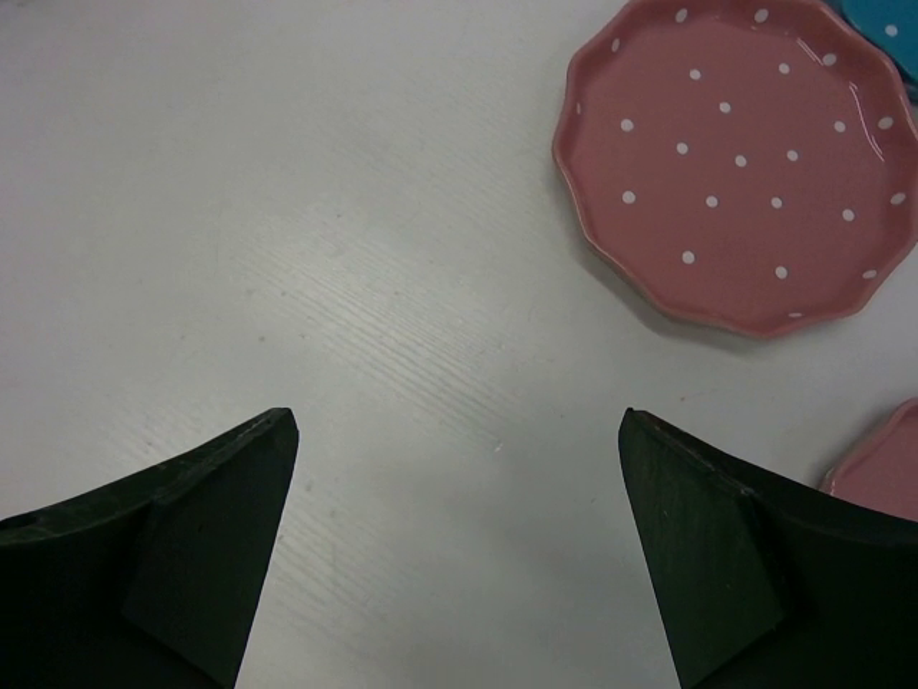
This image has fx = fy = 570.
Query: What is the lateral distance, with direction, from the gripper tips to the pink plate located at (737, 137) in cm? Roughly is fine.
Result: right 15 cm
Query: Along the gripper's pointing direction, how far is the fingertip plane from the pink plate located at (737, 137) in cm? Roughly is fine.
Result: 20 cm
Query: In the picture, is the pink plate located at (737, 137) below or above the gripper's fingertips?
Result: above
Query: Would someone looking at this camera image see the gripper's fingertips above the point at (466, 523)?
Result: yes
